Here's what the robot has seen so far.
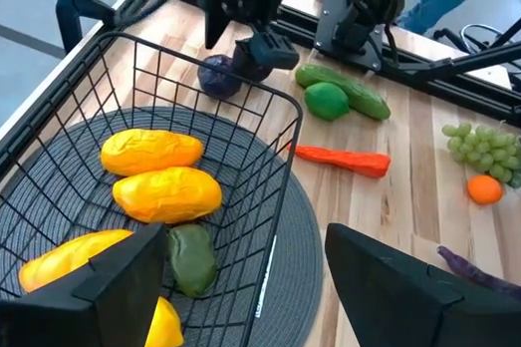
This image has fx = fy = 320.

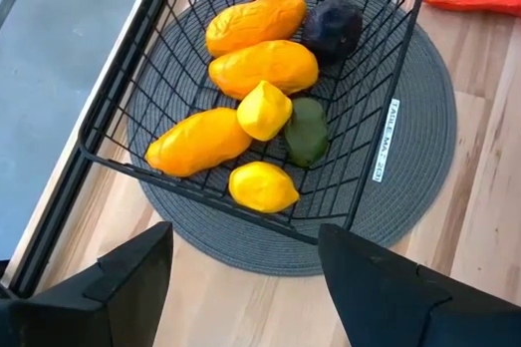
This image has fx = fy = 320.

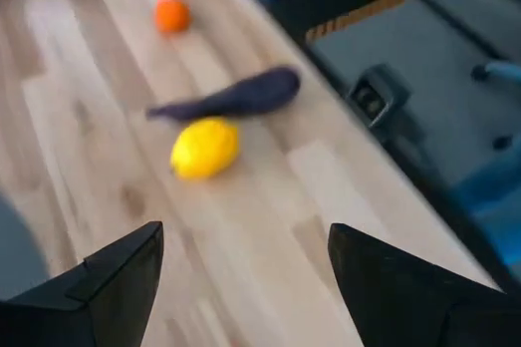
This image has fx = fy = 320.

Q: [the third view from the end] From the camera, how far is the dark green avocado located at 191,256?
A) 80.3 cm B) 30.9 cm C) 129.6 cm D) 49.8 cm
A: B)
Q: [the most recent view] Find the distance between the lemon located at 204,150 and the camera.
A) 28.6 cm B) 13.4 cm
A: A)
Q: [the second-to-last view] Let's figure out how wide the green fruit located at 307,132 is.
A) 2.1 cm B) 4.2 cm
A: B)
